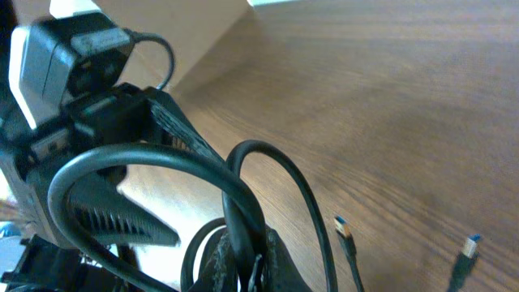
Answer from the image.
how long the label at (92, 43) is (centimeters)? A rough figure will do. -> around 3 cm
